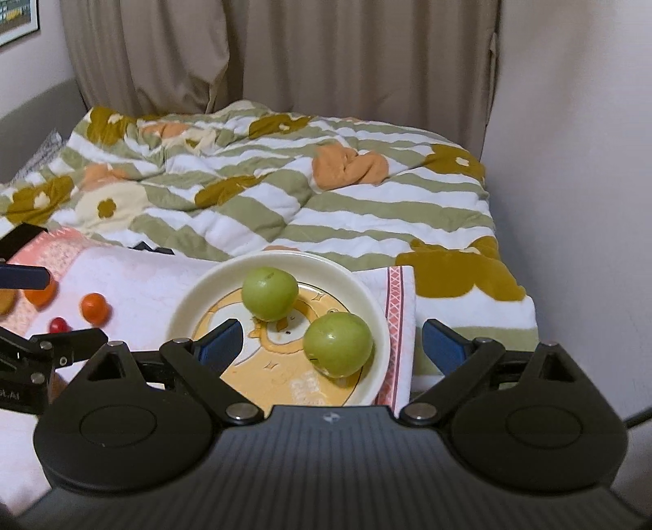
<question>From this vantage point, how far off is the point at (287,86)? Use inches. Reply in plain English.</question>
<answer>The point at (287,86) appears at a camera distance of 49.2 in.</answer>
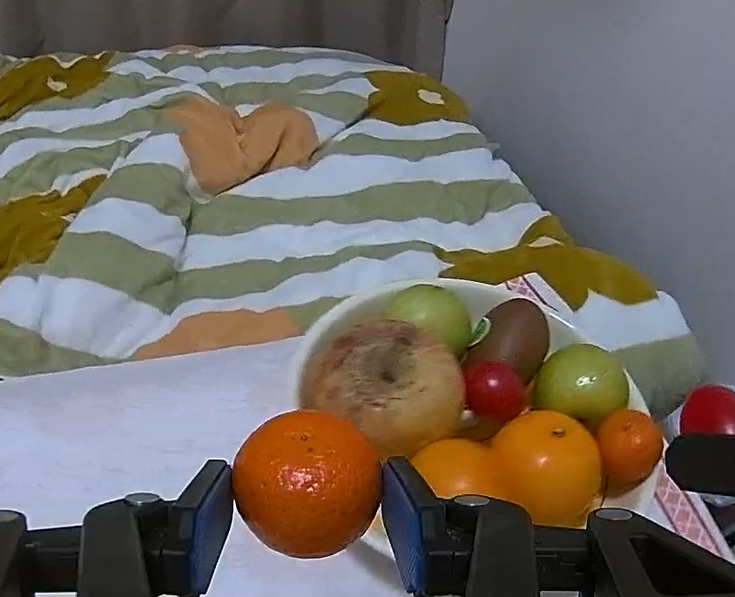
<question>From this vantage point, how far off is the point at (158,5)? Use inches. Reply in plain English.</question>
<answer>The point at (158,5) appears at a camera distance of 48.6 in.</answer>
